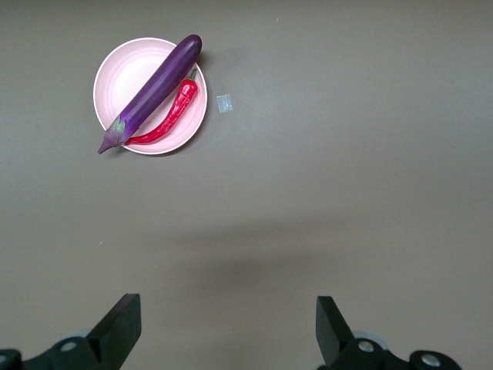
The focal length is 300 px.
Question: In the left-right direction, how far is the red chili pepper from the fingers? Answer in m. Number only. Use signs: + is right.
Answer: -0.093

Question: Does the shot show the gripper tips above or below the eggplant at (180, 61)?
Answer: below

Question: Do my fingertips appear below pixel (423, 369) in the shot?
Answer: no

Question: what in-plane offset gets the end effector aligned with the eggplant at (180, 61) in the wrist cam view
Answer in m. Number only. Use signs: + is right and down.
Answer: [-0.101, -0.239]

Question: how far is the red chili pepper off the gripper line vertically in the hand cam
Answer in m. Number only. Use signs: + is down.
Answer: -0.203

